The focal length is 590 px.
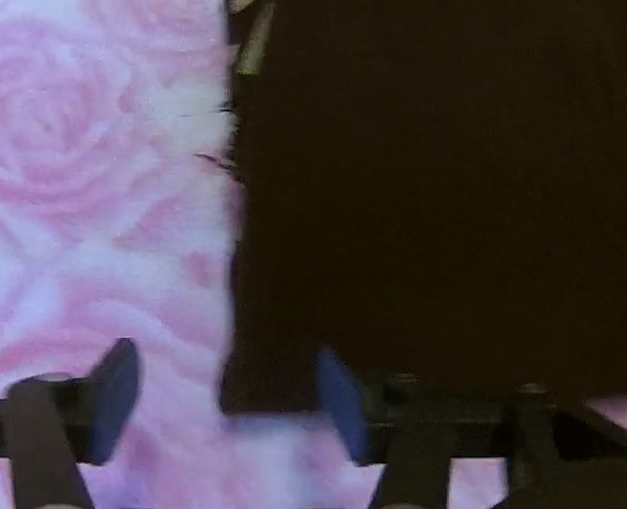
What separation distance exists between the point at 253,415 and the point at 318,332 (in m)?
0.04

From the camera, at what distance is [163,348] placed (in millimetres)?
223

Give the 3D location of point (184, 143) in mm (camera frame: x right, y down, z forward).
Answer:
(-60, -52, 264)

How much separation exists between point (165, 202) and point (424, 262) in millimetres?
115

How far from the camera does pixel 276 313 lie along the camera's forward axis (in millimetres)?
208

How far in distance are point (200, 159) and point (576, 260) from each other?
0.18 meters

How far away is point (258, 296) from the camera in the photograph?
209 mm

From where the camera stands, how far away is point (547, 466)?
2.90 inches

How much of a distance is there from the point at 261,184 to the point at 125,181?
72mm

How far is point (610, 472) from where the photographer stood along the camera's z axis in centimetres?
7.0

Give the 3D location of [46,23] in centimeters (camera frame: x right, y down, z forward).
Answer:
(-14.9, -13.1, 28.6)

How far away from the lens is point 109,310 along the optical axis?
0.23 metres

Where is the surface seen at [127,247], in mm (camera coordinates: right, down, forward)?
(-79, -3, 239)

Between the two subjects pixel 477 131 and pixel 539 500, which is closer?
pixel 539 500

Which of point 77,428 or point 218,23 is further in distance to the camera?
point 218,23

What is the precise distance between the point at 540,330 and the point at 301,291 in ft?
0.33

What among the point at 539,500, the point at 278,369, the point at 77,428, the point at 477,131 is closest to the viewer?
the point at 539,500

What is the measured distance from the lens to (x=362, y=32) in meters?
0.27

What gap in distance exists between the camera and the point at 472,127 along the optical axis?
0.841 feet

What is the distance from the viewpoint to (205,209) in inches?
9.89

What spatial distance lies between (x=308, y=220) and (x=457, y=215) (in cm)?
6.3

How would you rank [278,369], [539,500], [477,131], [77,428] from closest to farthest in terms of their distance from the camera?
[539,500], [77,428], [278,369], [477,131]

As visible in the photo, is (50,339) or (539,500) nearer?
(539,500)
